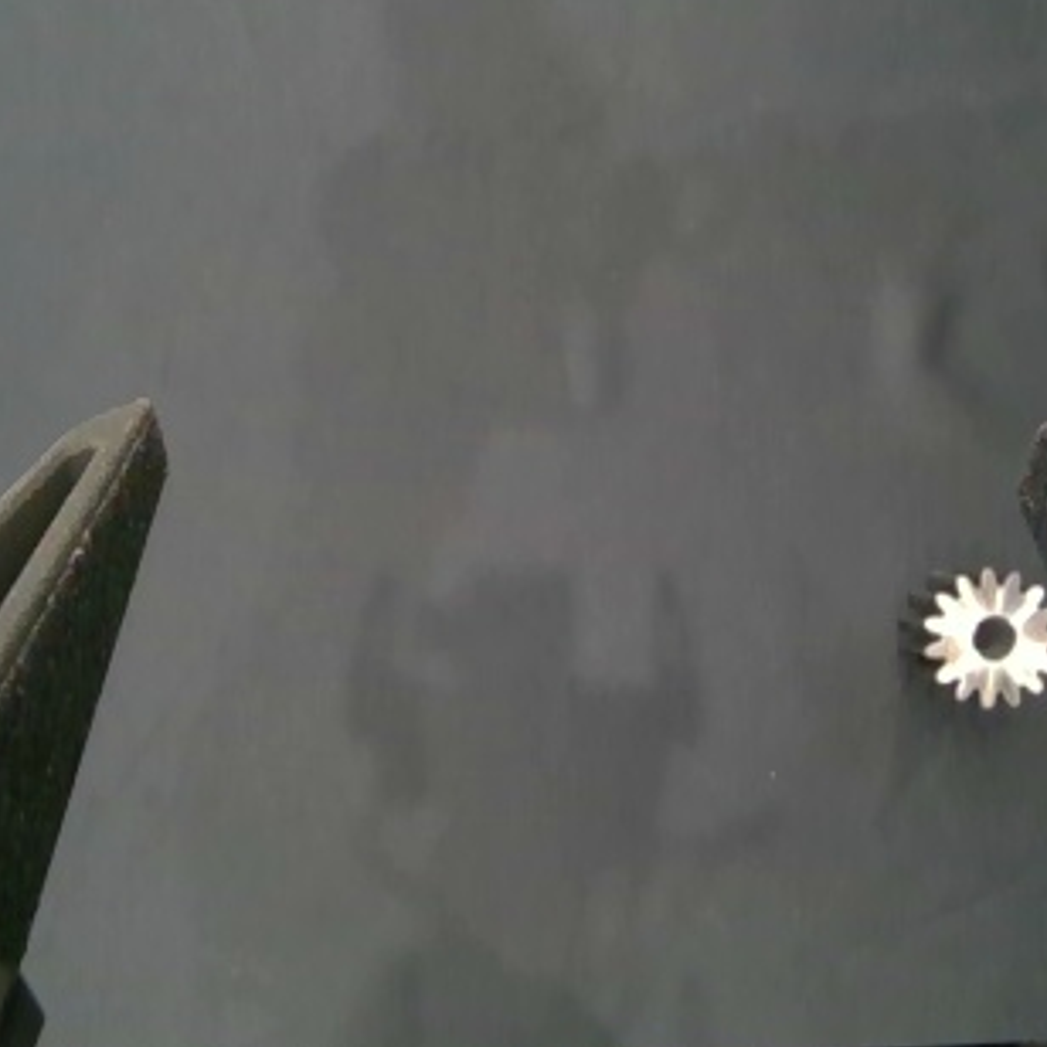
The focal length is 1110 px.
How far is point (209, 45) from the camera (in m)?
0.446
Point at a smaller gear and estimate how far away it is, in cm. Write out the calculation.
Pixel: (984, 620)
Edge pixels: (975, 578), (1001, 701)
Span in pixels = sqrt((1001 - 975)**2 + (701 - 578)**2) = 126 px
True span ~ 4.6 cm
Depth = focal length * true span / span in pixels = 1110 * 4.6 / 126 = 40.5 cm
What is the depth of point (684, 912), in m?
0.426
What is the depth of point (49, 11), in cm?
44.8
